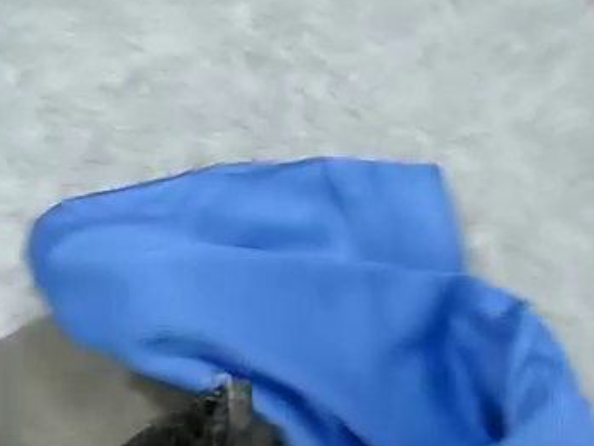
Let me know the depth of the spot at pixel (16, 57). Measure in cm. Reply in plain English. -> The camera sees the spot at pixel (16, 57) at a depth of 35.3 cm.
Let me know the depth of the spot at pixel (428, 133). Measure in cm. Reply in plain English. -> The camera sees the spot at pixel (428, 133) at a depth of 35.6 cm.
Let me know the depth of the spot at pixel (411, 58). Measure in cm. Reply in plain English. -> The camera sees the spot at pixel (411, 58) at a depth of 37.1 cm.
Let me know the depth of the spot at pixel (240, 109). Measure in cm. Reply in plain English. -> The camera sees the spot at pixel (240, 109) at a depth of 35.3 cm.
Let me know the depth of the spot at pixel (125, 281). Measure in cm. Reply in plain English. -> The camera sees the spot at pixel (125, 281) at a depth of 25.1 cm.
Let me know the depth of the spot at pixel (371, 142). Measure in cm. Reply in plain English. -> The camera sees the spot at pixel (371, 142) at a depth of 35.2 cm.
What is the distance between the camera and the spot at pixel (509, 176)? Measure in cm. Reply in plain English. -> The spot at pixel (509, 176) has a depth from the camera of 35.1 cm.
